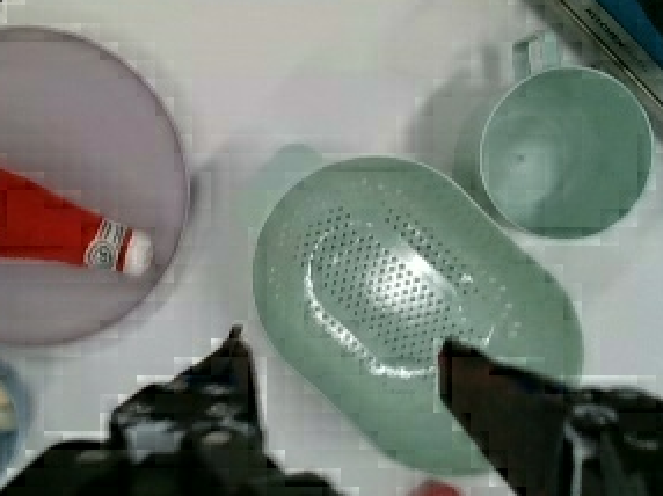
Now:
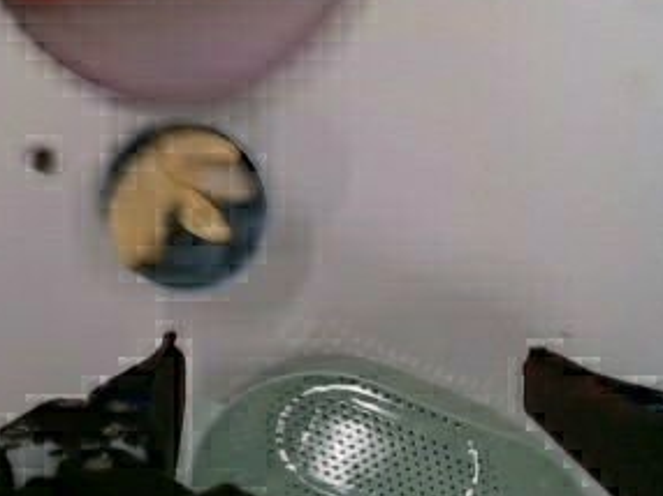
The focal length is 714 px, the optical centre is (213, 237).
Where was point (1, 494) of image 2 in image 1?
on the gripper
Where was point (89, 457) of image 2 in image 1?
on the gripper
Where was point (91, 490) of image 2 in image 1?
on the gripper
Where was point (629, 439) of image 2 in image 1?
on the gripper
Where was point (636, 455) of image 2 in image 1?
on the gripper
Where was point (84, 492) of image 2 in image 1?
on the gripper
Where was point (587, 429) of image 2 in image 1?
on the gripper
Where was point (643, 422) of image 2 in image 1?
on the gripper
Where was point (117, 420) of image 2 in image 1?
on the gripper
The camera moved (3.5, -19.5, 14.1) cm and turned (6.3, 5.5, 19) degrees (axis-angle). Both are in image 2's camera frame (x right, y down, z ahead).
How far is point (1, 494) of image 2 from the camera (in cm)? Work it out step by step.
Match in image 1: it moves with the camera, so can't triangulate
Depth: about 9.6 cm
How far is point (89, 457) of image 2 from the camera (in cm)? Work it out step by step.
Match in image 1: it moves with the camera, so can't triangulate
Depth: about 10.3 cm
